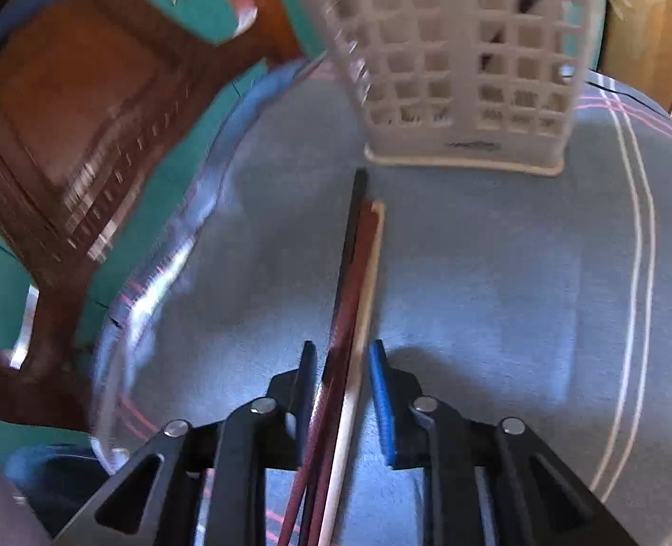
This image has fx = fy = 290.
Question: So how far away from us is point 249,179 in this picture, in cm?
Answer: 22.2 centimeters.

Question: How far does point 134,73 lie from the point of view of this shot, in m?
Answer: 0.139 meters.

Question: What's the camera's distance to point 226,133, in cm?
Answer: 24.3 centimeters.

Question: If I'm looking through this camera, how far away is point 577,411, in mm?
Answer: 92 millimeters.

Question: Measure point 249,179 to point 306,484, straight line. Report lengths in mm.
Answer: 216 millimeters.

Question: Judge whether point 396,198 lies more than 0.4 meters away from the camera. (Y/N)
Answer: N.

